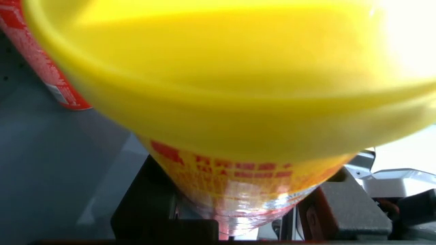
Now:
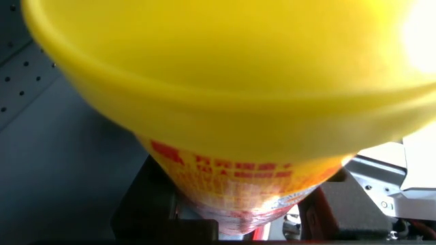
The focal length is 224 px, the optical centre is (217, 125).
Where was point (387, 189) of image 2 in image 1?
[358, 173]
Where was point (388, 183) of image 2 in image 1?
[360, 167]
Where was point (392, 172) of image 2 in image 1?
[364, 157]
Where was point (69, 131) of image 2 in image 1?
[40, 127]
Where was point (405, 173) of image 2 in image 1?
[373, 156]
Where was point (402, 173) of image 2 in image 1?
[371, 157]
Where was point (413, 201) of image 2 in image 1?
[381, 182]
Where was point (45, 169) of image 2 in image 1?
[14, 163]
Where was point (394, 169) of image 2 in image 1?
[366, 154]
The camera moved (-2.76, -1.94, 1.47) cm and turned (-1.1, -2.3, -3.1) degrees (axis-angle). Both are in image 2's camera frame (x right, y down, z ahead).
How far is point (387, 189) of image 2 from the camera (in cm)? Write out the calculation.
Same point in image 1: (358, 173)
Lens distortion: small
With the camera's turn undone = (358, 173) rotated by (1.1, 2.3, 3.1) degrees = (367, 178)
Disparity in x = 367 - 387 = -20 px
Pixels from centre = 367 - 217 = 150 px
Depth = (focal length × move right - pixels from centre × move ahead) / disparity = (224 × (-2.76) - 150 × 1.47) / (-20) = (-618.24 - 220.5) / (-20) = -838.74 / (-20) = 41.9 cm
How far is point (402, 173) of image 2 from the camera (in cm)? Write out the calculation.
Same point in image 1: (371, 157)
Lens distortion: small
With the camera's turn undone = (371, 157) rotated by (1.1, 2.3, 3.1) degrees = (382, 162)
Disparity in x = 382 - 402 = -20 px
Pixels from centre = 382 - 217 = 165 px
Depth = (focal length × move right - pixels from centre × move ahead) / disparity = (224 × (-2.76) - 165 × 1.47) / (-20) = (-618.24 - 242.55) / (-20) = -860.79 / (-20) = 43.0 cm
